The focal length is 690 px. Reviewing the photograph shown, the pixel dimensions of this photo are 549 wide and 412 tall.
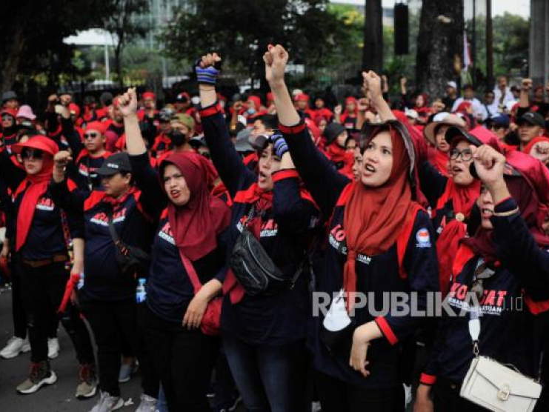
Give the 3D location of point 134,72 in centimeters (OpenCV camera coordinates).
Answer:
(-815, -774, 4012)

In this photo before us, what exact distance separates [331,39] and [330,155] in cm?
2287

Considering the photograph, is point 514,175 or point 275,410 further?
point 275,410

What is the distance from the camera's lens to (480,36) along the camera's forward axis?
76674mm

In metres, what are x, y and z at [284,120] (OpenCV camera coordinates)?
(0.05, -0.41, 3.28)

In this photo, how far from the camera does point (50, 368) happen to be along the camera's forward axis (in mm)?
6100

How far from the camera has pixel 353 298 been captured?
3.09 m

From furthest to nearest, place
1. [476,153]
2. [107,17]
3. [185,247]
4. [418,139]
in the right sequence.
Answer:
1. [107,17]
2. [185,247]
3. [418,139]
4. [476,153]

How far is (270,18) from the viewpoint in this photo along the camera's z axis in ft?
83.7

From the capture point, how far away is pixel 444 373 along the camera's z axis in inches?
119

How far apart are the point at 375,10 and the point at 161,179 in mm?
21837

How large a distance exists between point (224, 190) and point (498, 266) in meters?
2.74

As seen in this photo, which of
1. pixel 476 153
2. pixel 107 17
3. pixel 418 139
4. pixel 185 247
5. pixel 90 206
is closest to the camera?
pixel 476 153

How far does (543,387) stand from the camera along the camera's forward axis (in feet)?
10.4

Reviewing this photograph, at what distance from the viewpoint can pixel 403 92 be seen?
39.3 ft

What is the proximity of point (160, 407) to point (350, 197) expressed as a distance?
7.26ft

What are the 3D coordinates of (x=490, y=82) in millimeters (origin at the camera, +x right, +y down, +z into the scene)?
(8464, -4826, 27026)

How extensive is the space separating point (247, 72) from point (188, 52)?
290cm

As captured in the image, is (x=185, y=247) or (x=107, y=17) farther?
(x=107, y=17)

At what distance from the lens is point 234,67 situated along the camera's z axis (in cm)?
2763

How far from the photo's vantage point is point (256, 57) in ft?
83.6

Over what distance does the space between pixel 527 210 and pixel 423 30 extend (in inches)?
529
